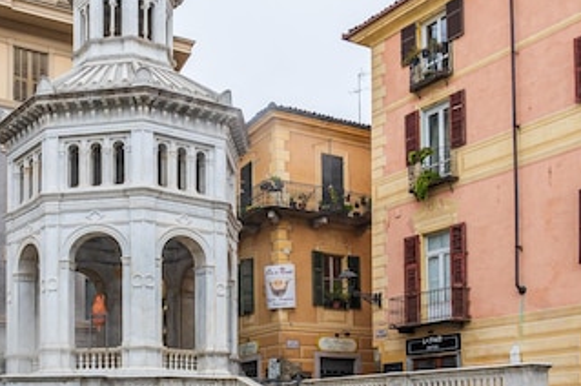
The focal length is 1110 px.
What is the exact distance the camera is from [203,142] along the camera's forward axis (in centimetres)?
2635

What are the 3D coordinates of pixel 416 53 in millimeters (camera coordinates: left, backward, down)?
(-3701, -33379, -4122)

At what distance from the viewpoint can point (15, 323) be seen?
87.3 ft

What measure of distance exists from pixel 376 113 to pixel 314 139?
5.98m

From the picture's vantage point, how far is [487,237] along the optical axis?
30090 millimetres

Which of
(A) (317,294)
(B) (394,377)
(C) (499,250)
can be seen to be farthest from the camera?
(A) (317,294)

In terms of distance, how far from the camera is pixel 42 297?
24863mm

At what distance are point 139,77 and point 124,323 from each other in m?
5.62

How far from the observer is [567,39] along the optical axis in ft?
92.1

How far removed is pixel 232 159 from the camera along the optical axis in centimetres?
2832

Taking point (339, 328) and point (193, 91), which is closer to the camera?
point (193, 91)

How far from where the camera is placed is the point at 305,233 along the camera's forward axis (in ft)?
127

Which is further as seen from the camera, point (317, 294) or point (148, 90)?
point (317, 294)

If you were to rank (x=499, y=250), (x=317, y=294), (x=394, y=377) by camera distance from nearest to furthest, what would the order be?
1. (x=394, y=377)
2. (x=499, y=250)
3. (x=317, y=294)

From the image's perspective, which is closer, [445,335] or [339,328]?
[445,335]

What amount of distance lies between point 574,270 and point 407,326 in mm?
6162

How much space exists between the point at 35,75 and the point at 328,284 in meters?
12.3

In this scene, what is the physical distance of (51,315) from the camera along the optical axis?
24579 millimetres

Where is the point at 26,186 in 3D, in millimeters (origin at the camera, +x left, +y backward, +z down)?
(6442, -26744, -159)

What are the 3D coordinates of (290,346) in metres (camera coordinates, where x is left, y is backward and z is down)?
(0.00, -36.83, 5.10)

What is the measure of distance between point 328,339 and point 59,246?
14953 millimetres

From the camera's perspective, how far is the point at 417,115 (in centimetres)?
3319

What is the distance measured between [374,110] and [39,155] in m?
12.7
